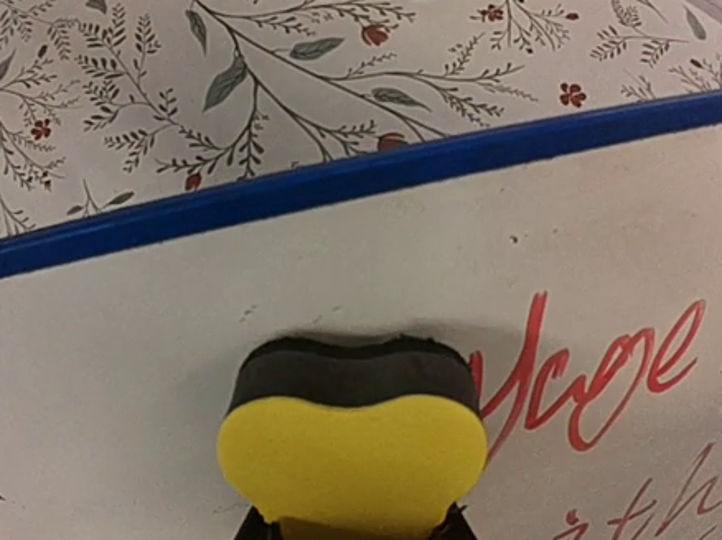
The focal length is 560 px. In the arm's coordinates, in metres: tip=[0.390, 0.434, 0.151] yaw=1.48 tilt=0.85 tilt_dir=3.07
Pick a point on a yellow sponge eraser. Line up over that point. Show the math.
Yellow sponge eraser: pixel (351, 450)
Where the gripper would land: (354, 510)
Offset right in the image ≈ 0.001 m
Offset up in the image ≈ 0.011 m
Image right, in the arm's axes = (cos(yaw), sin(yaw)) = (cos(1.48), sin(1.48)) = (0.091, 0.996)
Image up, in the arm's axes = (-sin(yaw), cos(yaw)) = (-0.996, 0.091)
Move = offset right × image right + offset up × image up = 0.001 × (0.091, 0.996) + 0.011 × (-0.996, 0.091) = (-0.011, 0.002) m
Target = tip + move = (0.390, 0.434) + (-0.011, 0.002) = (0.379, 0.436) m
Length of the move = √((-0.011)² + 0.002²) = 0.011 m
Lined up already (within 0.02 m)? 0.011 < 0.02, so yes
